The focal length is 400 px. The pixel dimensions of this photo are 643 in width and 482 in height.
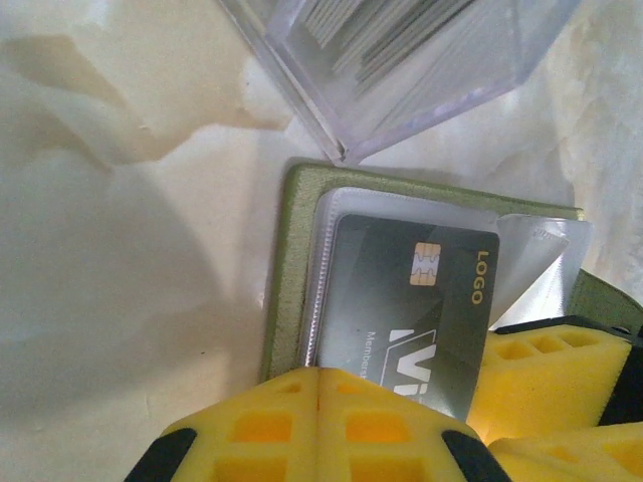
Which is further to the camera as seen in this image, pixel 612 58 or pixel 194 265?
pixel 612 58

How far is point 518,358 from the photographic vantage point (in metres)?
0.127

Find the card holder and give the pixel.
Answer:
[284,291]

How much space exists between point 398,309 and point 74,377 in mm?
69

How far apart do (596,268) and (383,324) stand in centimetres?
18.0

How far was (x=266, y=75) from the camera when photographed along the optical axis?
0.077 metres

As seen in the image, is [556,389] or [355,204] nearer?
[355,204]

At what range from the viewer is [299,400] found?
74 millimetres

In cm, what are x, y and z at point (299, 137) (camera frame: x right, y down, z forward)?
(-0.3, -2.3, 8.4)

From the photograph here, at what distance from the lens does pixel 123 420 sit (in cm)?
7.5

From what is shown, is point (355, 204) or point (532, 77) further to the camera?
point (532, 77)

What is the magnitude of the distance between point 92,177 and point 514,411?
0.129 meters

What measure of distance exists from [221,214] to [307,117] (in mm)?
27

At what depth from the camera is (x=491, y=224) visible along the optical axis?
0.111 m

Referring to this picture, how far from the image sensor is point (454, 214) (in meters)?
0.103

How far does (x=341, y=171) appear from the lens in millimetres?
91

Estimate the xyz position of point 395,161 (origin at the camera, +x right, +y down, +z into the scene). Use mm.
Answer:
(21, -22, 103)

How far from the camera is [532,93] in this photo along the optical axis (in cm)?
13.6
